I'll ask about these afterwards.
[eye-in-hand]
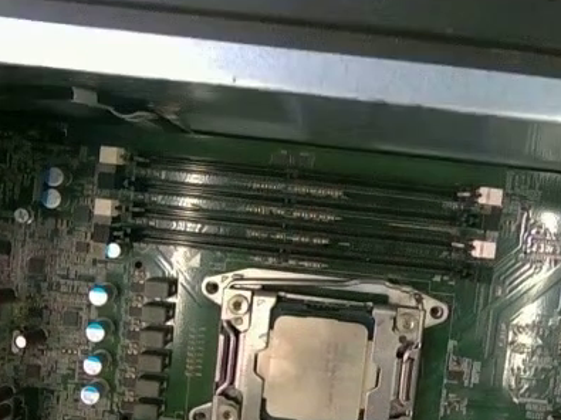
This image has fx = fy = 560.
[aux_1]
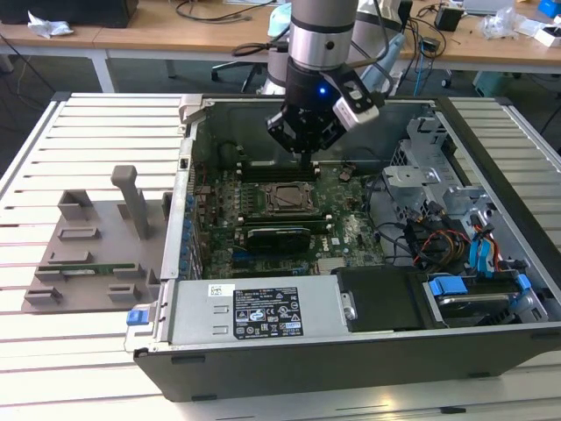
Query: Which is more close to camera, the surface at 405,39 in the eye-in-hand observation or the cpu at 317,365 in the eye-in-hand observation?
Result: surface at 405,39 in the eye-in-hand observation
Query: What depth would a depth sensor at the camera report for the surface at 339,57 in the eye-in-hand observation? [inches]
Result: 3.4
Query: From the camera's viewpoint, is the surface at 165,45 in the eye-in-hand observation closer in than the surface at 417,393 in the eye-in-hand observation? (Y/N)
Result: Y
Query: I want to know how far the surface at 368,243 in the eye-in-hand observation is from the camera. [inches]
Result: 9.2
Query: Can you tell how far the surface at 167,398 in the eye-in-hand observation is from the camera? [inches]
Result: 9.6
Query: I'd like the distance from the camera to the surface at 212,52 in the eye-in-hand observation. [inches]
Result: 3.4
